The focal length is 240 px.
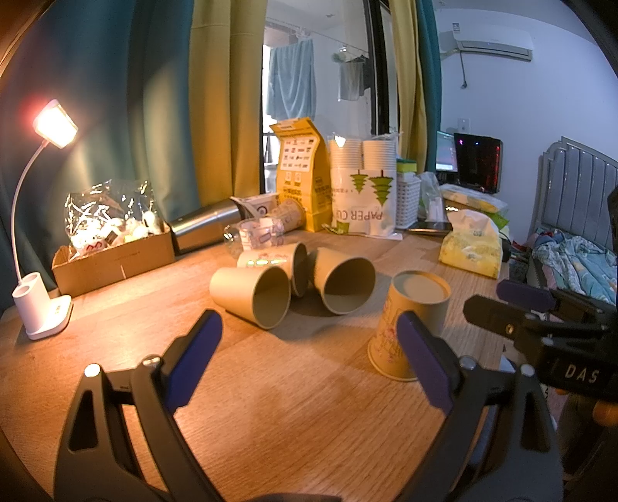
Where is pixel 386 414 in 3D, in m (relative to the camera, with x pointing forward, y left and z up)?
(0.149, -0.064, -0.132)

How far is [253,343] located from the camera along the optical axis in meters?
0.231

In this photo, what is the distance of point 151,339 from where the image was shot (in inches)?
8.60

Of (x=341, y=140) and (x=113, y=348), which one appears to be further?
(x=341, y=140)

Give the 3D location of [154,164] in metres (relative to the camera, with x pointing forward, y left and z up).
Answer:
(0.383, 0.307, 0.174)

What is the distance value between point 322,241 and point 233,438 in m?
0.403

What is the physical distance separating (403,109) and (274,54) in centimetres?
111.1

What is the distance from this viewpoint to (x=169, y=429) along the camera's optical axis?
43 millimetres

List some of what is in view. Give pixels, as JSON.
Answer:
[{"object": "lit desk lamp", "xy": [33, 305]}]

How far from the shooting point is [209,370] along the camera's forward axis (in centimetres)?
19.2

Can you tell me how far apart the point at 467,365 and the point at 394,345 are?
0.400 ft

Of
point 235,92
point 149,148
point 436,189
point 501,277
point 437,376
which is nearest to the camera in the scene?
point 437,376

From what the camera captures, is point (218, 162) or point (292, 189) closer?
point (218, 162)

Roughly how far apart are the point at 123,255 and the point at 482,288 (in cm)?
60.1

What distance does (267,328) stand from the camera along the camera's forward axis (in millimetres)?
245

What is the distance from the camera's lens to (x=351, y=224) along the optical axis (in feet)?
1.638

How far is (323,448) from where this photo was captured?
0.126 m

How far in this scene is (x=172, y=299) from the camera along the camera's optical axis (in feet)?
0.977
